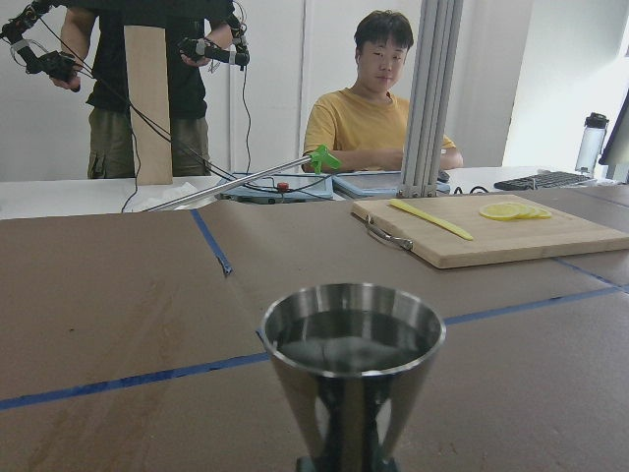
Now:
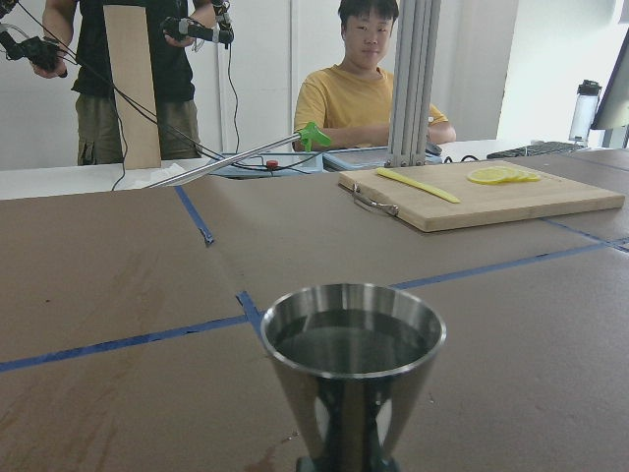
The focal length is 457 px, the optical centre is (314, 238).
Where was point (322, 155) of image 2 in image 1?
[332, 178]
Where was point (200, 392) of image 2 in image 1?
[226, 434]
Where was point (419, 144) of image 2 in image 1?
[431, 174]
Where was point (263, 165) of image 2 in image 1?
[274, 187]
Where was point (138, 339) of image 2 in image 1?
[162, 375]
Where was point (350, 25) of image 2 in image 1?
[366, 50]
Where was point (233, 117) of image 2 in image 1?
[245, 137]
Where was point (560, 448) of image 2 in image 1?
out of view
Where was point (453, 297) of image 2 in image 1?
[470, 340]
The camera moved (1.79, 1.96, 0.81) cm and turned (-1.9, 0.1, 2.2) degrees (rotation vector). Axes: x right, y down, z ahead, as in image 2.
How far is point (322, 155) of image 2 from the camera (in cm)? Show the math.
Match in image 1: (332, 178)
Lens distortion: small
Without the rotation = (332, 178) rotated by (1.9, -0.1, -2.2) degrees = (329, 162)
Shift in x = 329 - 322 = 7 px, too small to triangulate
Estimated depth ≈ 128.1 cm
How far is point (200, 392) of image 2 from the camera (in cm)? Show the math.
Match in image 1: (226, 434)
Lens distortion: small
Without the rotation = (226, 434) rotated by (1.9, -0.1, -2.2) degrees = (234, 420)
Shift in x = 234 - 200 = 34 px
Pixels from centre = 234 - 314 = -80 px
Depth = (focal length · move right - pixels from centre · move ahead) / shift = (457 · 1.79 - (-80) · 0.81) / 34 = (818.03 - (-64.8)) / 34 = 882.83 / 34 = 26.0 cm
